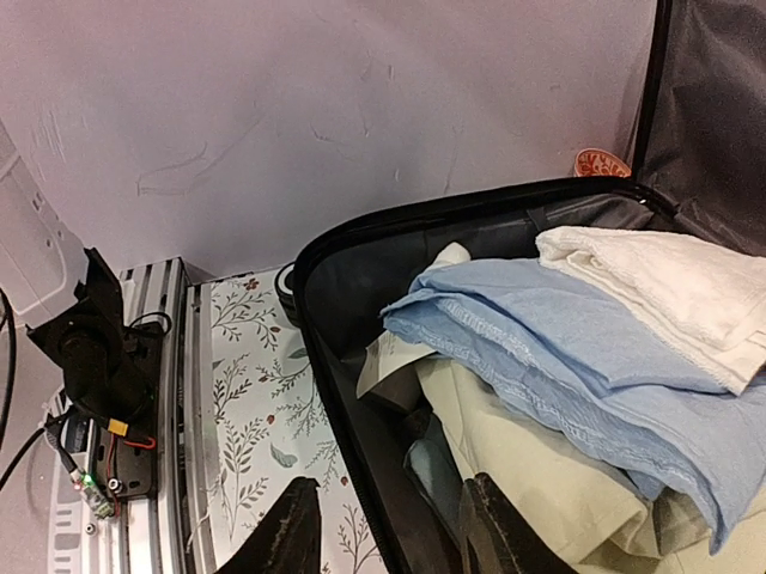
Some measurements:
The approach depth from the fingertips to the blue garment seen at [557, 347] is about 66mm.
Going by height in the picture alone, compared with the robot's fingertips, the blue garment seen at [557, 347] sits higher.
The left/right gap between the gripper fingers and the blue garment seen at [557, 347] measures 69mm right.
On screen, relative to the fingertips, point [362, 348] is higher.
